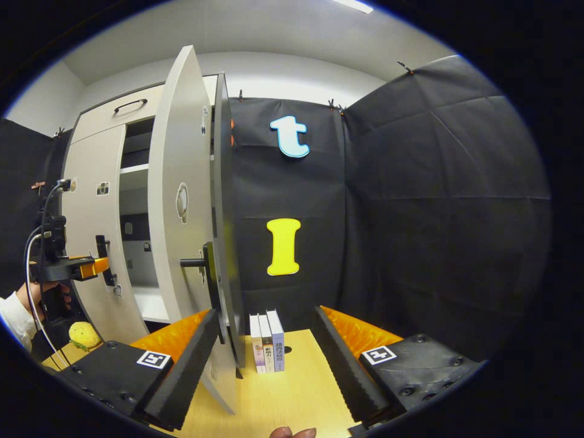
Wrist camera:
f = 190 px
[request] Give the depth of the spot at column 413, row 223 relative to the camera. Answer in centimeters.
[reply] 54.6 centimeters
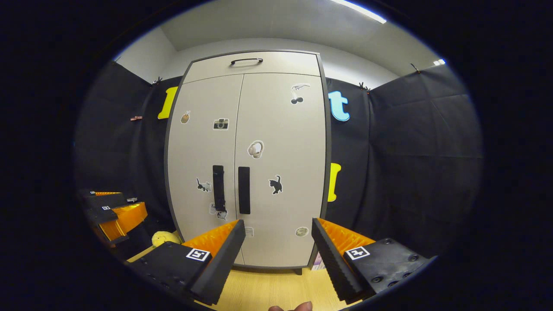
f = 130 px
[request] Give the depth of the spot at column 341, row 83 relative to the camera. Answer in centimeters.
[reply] 71.1 centimeters
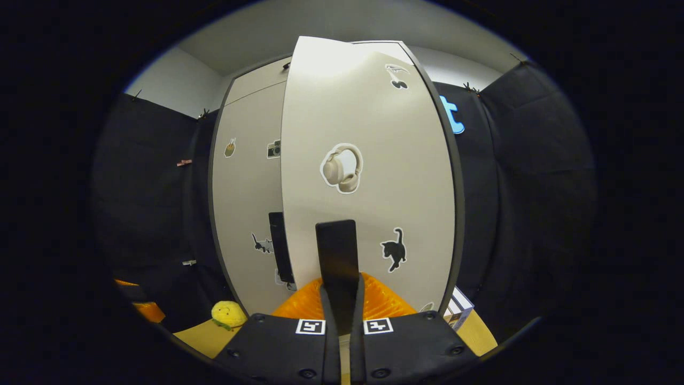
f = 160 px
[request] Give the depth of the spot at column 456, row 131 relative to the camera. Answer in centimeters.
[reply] 51.1 centimeters
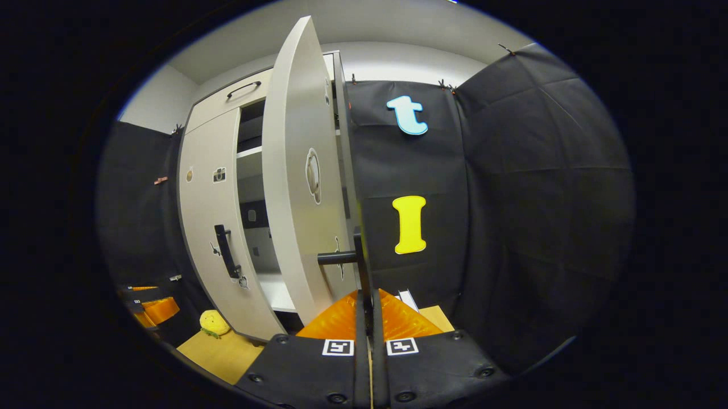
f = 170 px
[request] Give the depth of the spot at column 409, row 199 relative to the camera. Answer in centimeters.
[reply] 69.7 centimeters
